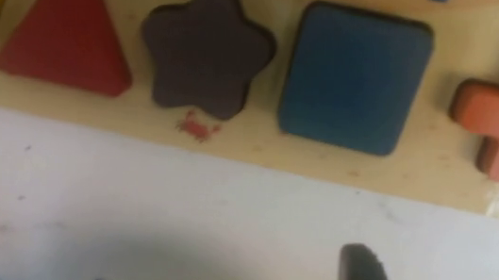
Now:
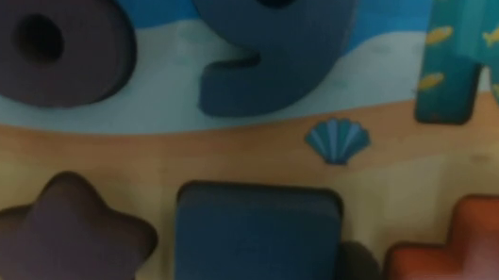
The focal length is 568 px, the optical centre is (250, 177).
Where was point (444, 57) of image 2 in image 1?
out of view
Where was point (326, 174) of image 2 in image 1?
[427, 9]
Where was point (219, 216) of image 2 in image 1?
[339, 27]
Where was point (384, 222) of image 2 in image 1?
[464, 58]
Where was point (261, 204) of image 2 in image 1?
[375, 21]
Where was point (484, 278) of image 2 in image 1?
out of view
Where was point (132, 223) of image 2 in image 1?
[263, 30]
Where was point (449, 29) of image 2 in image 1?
out of view
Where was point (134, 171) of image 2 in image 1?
out of view
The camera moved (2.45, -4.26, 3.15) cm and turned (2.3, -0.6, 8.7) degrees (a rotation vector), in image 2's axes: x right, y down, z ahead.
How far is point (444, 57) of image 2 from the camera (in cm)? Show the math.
In image 1: out of view, so can't triangulate
Depth ≈ 10.6 cm
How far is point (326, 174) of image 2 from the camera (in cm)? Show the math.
In image 1: (427, 9)
Lens distortion: small
Corrected for the turn = (427, 9) rotated by (-2.3, 0.6, -8.7) degrees = (406, 8)
Shift in y = 8 - 174 = -166 px
Pixels from centre = 8 - 177 = -169 px
Depth = (focal length * move down - pixels from centre * move ahead) / shift = (568 * (-4.26) - (-169) * 3.15) / (-166) = (-2419.68 - (-532.35)) / (-166) = -1887.33 / (-166) = 11.4 cm
